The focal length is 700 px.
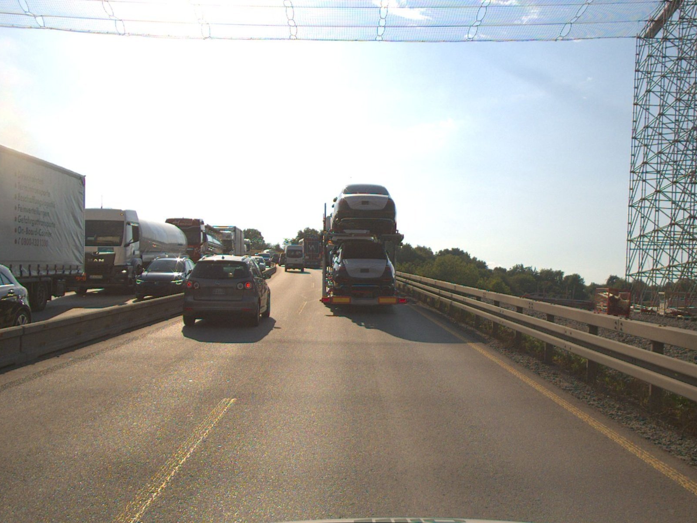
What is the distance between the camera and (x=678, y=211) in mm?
33883

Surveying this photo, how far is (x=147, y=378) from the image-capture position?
9.19m

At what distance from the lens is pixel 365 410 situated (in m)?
7.32

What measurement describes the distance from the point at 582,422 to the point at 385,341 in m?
7.02

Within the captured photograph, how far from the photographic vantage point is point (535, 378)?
31.1 ft

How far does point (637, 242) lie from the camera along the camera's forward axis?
42239mm

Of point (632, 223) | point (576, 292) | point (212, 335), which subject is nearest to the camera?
point (212, 335)

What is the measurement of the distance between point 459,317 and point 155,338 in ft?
27.0

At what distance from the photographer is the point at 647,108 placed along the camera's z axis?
132 feet

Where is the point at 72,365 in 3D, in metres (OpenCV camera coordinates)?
(-3.96, 1.43, 10.24)

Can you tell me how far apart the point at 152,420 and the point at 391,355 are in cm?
550

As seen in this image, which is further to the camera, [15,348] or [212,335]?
[212,335]

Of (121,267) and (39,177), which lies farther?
(121,267)

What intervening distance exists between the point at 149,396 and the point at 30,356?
3.57 metres

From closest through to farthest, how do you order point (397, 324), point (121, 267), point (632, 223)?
point (397, 324)
point (121, 267)
point (632, 223)

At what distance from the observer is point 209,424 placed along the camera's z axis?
22.3 ft

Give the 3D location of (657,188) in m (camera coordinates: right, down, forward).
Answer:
(18.87, -4.28, 42.36)

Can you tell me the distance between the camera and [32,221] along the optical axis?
18.9 m

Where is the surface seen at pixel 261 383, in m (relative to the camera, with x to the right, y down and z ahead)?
(-1.10, 1.46, 8.87)

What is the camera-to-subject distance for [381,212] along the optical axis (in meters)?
20.3

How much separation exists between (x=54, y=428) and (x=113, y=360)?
14.7 feet

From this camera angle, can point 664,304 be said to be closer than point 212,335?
No

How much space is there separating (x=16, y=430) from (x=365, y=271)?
564 inches
